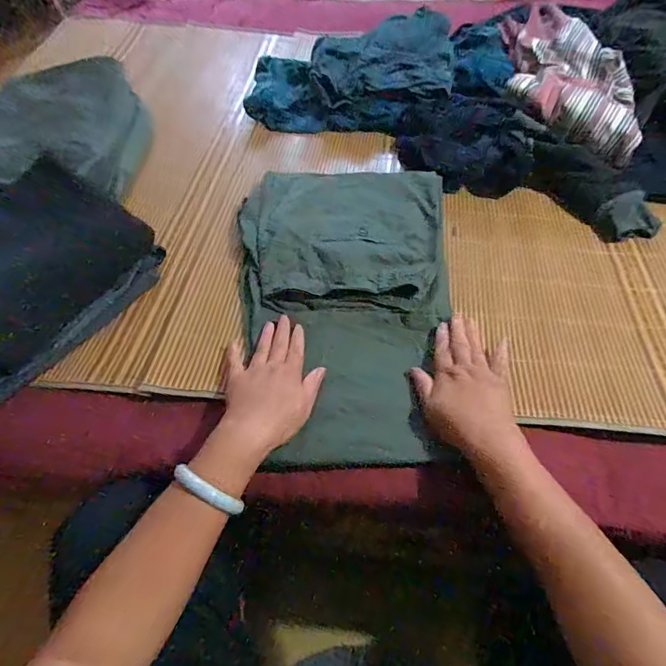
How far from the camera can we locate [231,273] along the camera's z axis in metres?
0.64

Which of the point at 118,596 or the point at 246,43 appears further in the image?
the point at 246,43

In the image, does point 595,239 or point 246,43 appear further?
point 246,43

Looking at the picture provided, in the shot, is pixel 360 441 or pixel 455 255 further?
pixel 455 255

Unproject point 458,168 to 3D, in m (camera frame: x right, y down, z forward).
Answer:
(0.213, -0.280, 0.713)

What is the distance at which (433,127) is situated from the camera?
2.473ft

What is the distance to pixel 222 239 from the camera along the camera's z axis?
2.183 ft

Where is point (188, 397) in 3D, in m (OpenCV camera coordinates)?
(-0.170, 0.076, 0.508)

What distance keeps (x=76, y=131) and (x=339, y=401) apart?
24.00 inches

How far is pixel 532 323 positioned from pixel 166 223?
561 mm

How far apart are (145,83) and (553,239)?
81.3cm

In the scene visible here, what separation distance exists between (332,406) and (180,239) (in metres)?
0.36

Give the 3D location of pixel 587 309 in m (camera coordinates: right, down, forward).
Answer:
(0.350, -0.032, 0.577)

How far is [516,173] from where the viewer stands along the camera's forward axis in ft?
2.27

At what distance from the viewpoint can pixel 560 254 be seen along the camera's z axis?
637mm

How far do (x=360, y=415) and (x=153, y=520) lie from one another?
0.23 metres

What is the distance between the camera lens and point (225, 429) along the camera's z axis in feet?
1.42

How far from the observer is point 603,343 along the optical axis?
54.4 centimetres

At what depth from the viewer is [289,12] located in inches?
47.28

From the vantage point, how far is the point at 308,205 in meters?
0.66

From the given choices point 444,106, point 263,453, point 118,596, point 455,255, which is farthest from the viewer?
point 444,106

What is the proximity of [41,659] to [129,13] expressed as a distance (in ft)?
4.45

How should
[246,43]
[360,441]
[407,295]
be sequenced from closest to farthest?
[360,441] < [407,295] < [246,43]
